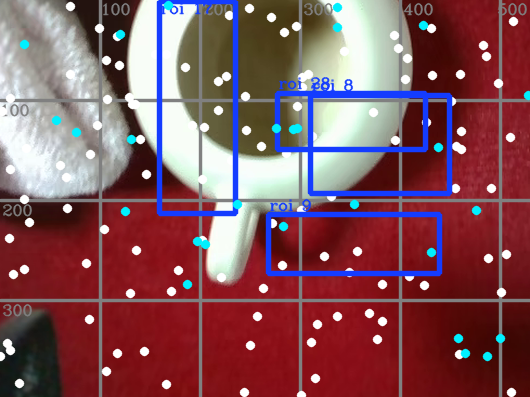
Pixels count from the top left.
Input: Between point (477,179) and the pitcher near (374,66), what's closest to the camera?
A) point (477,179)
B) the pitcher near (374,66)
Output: B
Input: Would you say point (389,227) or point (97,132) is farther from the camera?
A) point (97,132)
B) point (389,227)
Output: B
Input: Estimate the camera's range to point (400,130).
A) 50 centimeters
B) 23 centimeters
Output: B
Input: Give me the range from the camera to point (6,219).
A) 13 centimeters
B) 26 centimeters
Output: B
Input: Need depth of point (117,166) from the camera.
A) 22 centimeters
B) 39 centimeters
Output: A
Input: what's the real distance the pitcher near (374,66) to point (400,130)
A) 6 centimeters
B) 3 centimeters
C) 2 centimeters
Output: A
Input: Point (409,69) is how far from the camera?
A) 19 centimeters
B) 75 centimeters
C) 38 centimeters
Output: A
